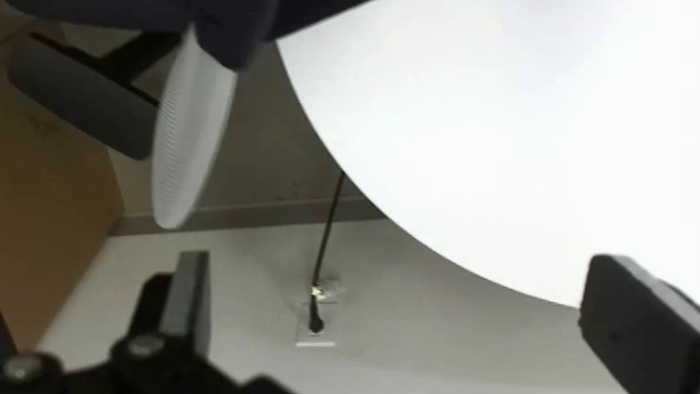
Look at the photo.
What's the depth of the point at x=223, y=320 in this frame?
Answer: That's 1.311 meters.
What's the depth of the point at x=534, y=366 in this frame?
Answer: That's 1.122 meters.
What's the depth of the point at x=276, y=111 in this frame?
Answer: That's 1.516 meters.
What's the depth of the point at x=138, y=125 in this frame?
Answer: That's 0.887 meters.
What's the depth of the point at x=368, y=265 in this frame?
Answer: That's 1.383 meters.
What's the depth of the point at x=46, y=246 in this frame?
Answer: That's 1.397 meters.
